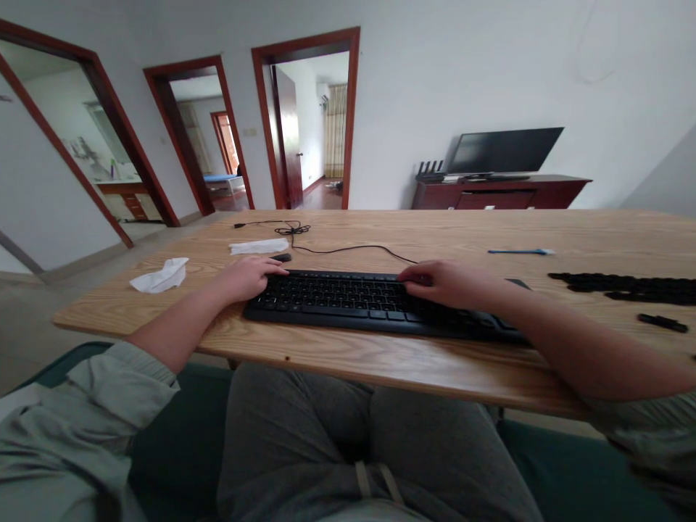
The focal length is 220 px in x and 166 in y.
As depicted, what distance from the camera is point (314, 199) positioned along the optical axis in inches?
201.34

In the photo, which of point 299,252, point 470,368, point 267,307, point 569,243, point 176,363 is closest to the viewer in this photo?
point 176,363

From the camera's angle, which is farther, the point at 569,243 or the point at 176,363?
the point at 569,243

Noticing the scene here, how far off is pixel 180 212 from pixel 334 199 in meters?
2.87

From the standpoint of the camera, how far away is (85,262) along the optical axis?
1404mm

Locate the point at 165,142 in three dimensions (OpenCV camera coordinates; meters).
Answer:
(-1.951, -1.713, 2.013)

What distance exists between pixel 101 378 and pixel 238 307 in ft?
0.58

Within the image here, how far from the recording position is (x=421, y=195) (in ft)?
7.57

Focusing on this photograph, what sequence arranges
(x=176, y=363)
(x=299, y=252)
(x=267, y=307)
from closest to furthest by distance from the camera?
(x=176, y=363)
(x=267, y=307)
(x=299, y=252)

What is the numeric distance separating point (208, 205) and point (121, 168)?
1.31m

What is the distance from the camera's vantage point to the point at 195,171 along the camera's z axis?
243.9 centimetres

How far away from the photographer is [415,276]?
37.9cm

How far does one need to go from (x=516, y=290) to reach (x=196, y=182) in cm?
334.7

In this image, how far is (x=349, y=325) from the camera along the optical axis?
317 millimetres

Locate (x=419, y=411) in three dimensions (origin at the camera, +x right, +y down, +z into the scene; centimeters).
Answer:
(12.1, 35.1, 44.5)

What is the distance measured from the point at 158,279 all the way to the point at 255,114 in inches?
102.34

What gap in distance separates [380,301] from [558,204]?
269.6cm

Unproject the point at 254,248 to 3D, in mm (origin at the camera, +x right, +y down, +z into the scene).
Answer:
(-232, -40, 520)

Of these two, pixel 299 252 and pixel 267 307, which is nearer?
pixel 267 307

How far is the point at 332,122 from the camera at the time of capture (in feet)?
16.68

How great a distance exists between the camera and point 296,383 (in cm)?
45.9

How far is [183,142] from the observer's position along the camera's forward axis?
88.57 inches

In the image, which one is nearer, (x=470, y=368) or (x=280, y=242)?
(x=470, y=368)
